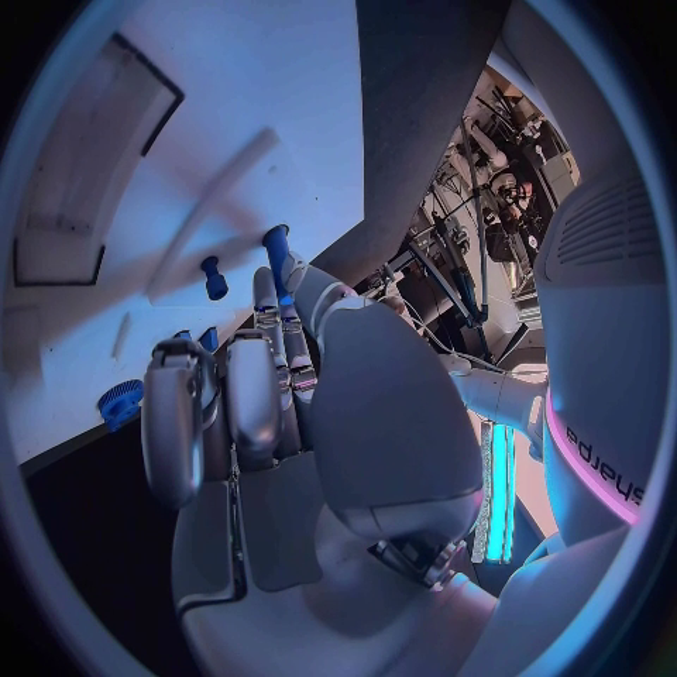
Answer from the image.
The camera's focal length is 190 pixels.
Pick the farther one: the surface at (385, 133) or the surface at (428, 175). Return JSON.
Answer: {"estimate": "surface at (428, 175)"}
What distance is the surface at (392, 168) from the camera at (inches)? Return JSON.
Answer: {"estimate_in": 6.1}
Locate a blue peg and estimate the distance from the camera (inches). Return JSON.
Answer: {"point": [277, 255], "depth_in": 4.7}
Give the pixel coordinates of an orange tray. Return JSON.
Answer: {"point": null}
